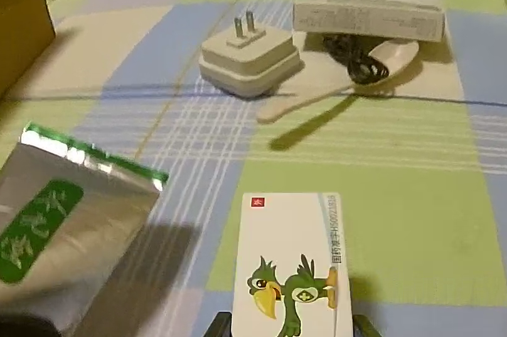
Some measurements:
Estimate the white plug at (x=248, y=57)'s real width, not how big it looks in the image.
approximately 6.9 centimetres
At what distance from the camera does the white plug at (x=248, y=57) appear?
approximately 32.3 centimetres
